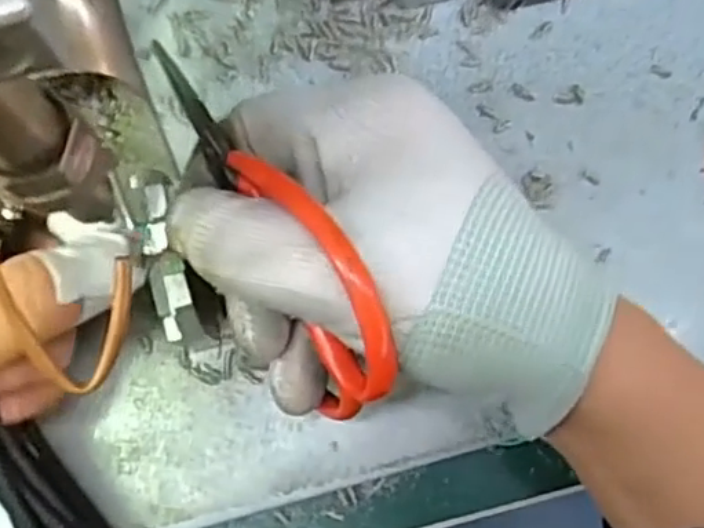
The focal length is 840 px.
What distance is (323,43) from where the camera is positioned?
299mm

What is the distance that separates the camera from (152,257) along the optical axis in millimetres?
242

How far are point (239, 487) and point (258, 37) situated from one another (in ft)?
0.50

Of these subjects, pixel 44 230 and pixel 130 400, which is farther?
pixel 130 400

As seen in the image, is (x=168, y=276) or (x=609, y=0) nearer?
(x=168, y=276)

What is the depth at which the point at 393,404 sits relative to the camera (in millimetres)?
276

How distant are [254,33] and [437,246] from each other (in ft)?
0.43

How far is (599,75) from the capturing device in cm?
29.9

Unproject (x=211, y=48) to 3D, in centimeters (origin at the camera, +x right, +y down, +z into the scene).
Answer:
(-4.7, -7.2, 30.0)

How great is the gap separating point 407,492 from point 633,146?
0.472 feet

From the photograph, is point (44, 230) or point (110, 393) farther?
point (110, 393)

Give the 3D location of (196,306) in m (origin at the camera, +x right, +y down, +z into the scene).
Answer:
(-0.043, 0.012, 0.240)

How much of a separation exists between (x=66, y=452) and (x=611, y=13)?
239 millimetres

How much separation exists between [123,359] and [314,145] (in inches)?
4.02

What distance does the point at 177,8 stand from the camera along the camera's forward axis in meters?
0.30

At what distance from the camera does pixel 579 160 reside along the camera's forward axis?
0.29 meters

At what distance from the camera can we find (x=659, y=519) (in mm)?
223

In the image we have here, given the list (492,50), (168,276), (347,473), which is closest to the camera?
(168,276)

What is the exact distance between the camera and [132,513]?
26.9 cm

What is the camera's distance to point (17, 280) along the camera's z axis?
21.7 cm

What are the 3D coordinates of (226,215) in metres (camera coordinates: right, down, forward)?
(-0.031, -0.012, 0.214)

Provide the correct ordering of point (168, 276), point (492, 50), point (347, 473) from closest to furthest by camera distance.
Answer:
1. point (168, 276)
2. point (347, 473)
3. point (492, 50)

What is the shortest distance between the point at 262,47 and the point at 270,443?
13.4 centimetres
